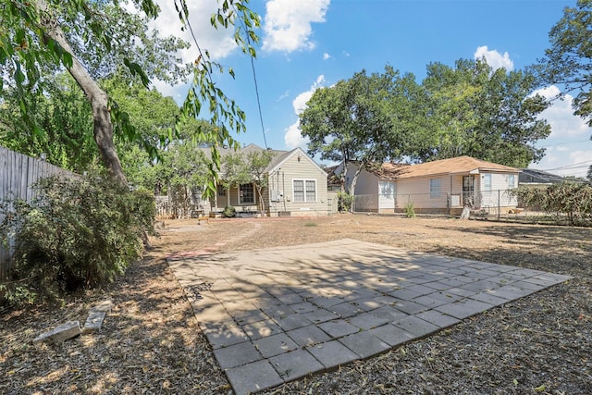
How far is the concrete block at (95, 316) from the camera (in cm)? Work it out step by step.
Opposite edges: (106, 300), (87, 333)
Physical span ≈ 37.0 cm
Span in the image = √((106 − 87)² + (333 − 300)²) = 38 px
Focal length ≈ 290 px
Depth = focal length × physical span ÷ span in the image = 290 × 37.0 ÷ 38 = 282.4 cm
